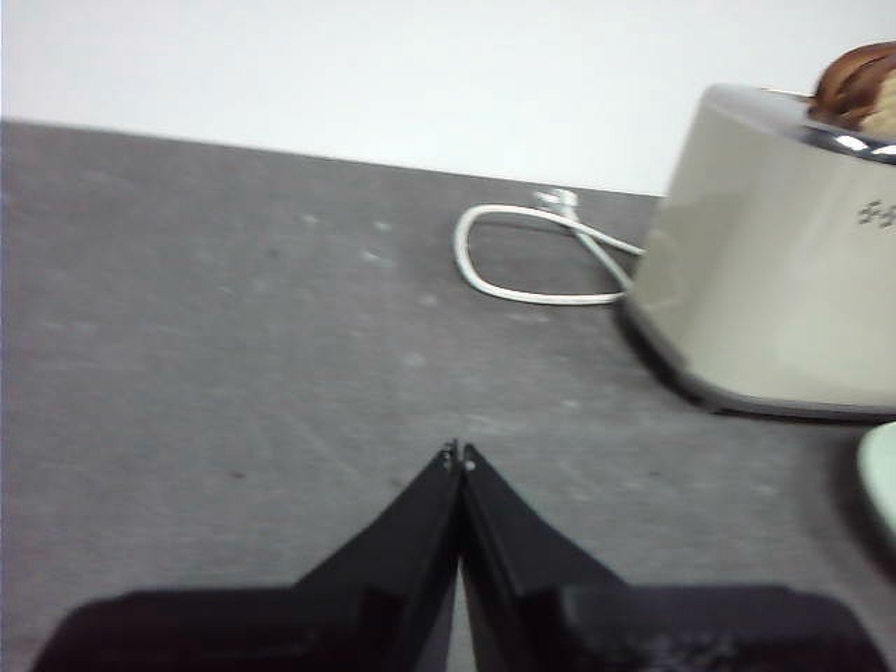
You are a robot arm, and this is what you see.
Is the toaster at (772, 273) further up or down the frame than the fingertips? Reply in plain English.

In the frame, the toaster at (772, 273) appears further up.

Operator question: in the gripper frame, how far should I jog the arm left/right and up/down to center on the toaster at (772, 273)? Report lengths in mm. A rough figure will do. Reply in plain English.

Go 176 mm right and 22 mm down.

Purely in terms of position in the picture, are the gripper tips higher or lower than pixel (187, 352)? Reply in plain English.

In the picture, the gripper tips appear lower than pixel (187, 352).

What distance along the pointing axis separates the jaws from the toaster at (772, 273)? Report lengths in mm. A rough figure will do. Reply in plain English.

About 245 mm along the axis.

